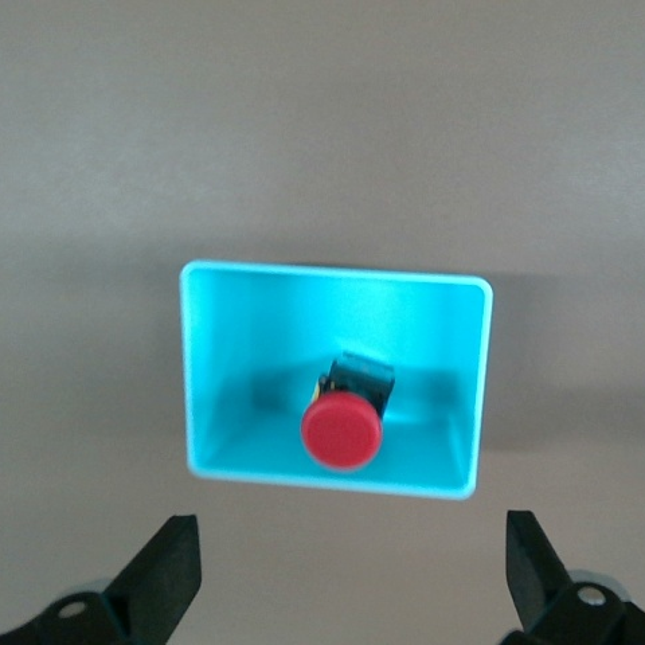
- What's the left/right, up/down, in/out move that gets the jaws onto the red button?
- Left: 12 mm, up: 10 mm, forward: 78 mm
- In this wrist-cam shot, is the blue bin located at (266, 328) on the left or the right side of the fingers?
1. right 2. left
- 2
- How far away along the pointing direction is the blue bin from the gripper fingertips?
1. 158 mm 2. 74 mm 3. 34 mm
- 1
